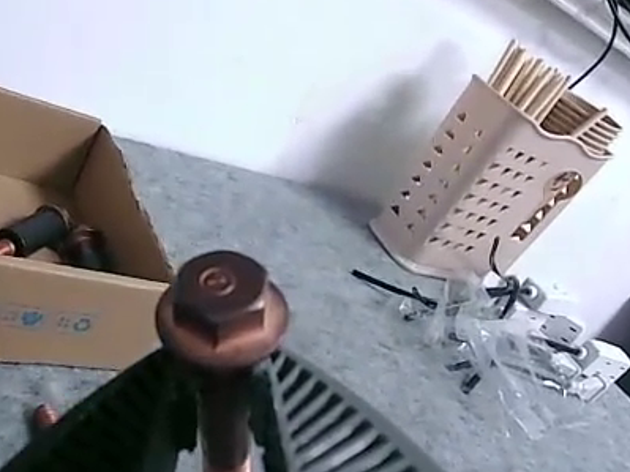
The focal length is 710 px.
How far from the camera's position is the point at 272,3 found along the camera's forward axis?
0.525 meters

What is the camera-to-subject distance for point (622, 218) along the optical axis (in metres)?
0.978

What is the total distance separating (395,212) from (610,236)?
0.472 m

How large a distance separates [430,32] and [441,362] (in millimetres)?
289

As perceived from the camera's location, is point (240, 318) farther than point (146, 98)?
No

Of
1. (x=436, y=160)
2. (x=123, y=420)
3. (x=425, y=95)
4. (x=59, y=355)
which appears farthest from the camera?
(x=425, y=95)

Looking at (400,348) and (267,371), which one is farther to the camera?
(400,348)

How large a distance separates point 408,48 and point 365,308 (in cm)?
24.5

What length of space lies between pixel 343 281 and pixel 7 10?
0.290 meters

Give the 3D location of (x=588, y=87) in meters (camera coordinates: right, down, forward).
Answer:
(0.278, -0.152, 0.764)

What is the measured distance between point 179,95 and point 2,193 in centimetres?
18.8

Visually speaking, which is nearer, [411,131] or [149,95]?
[149,95]

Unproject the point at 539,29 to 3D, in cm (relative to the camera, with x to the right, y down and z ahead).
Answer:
(20.9, -19.4, 69.8)

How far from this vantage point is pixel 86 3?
451mm

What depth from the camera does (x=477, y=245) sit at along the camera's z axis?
2.113 ft

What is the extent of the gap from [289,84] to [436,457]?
1.036ft

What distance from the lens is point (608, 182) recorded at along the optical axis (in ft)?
2.946

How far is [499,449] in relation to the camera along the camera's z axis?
451 mm

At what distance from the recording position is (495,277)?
0.642 m

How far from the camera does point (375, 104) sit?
0.643 meters

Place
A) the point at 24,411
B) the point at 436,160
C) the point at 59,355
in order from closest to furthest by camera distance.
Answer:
the point at 24,411
the point at 59,355
the point at 436,160

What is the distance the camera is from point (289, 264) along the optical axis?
19.76 inches

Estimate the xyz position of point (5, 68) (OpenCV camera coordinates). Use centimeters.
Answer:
(-20.0, -10.8, 44.8)
